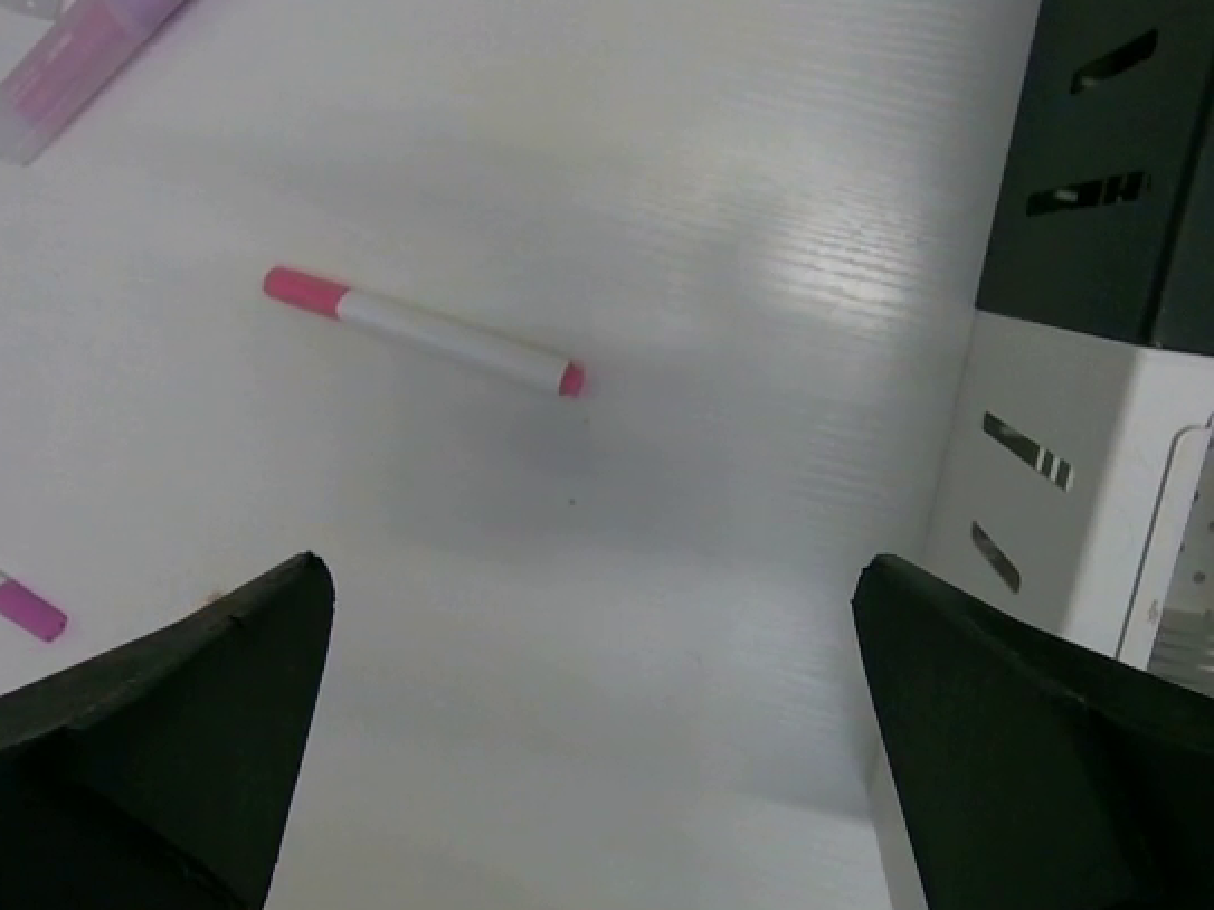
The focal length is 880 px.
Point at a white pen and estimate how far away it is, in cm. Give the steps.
Location: (421, 332)
Opposite edges: (264, 276), (584, 384)
Apparent size = sqrt((584 - 264)**2 + (384 - 276)**2) = 338 px
True size ~ 12.6 cm
Depth = focal length * true size / apparent size = 880 * 12.6 / 338 = 32.8 cm
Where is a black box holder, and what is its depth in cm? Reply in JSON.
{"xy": [1177, 97], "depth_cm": 17.4}
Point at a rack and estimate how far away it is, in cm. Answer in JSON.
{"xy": [1063, 501], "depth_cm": 19.8}
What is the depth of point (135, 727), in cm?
8.5
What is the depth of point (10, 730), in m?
0.076
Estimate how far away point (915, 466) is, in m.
0.310
